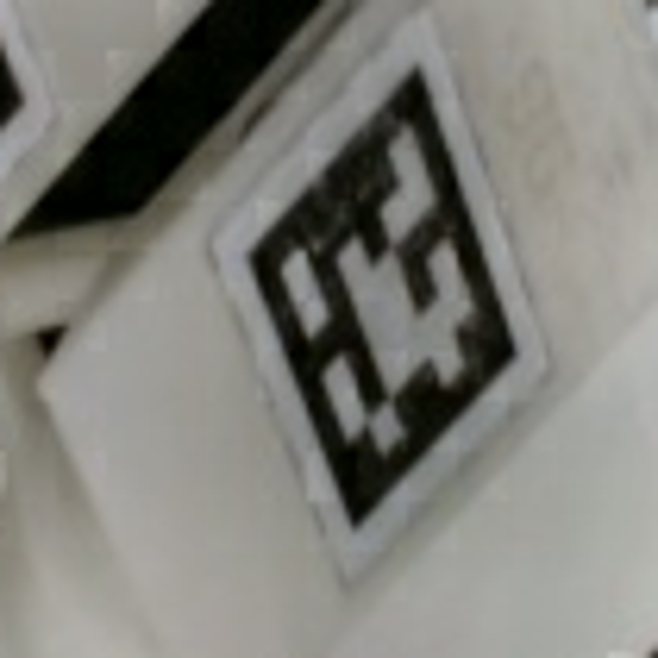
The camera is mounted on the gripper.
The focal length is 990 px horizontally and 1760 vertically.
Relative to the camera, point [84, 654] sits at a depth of 108 mm.
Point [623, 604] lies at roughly 125 mm from the camera.
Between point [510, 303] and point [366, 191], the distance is 16 mm.
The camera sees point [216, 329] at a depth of 99 mm.
